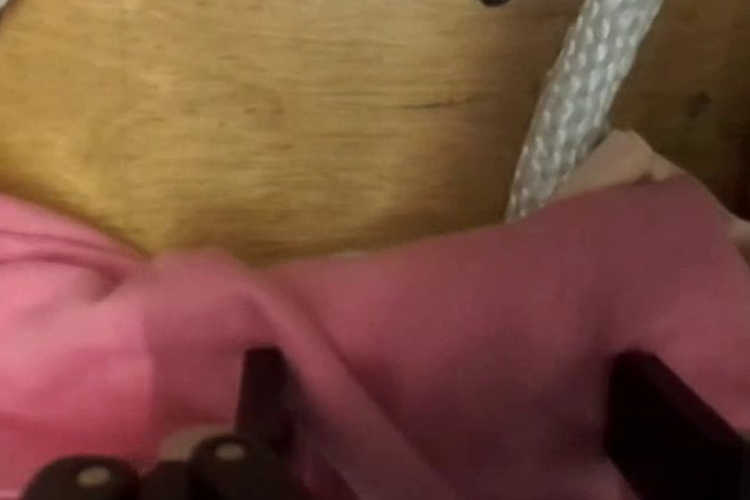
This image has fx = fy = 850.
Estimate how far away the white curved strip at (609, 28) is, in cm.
16.5
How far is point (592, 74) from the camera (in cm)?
17.2
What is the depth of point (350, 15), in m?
0.18
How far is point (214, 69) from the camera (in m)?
0.18
